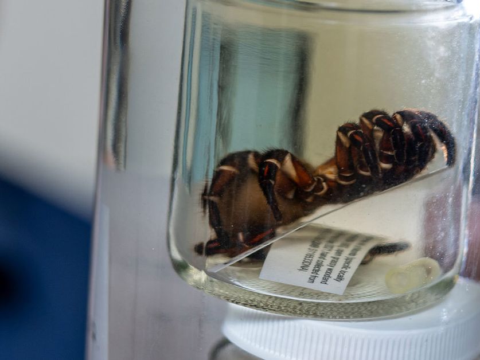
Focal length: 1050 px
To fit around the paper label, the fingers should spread 1.0 centimeters.
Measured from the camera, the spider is 16.2 centimeters away.
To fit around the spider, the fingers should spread 2.1 centimeters.
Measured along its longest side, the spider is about 4.3 centimeters.
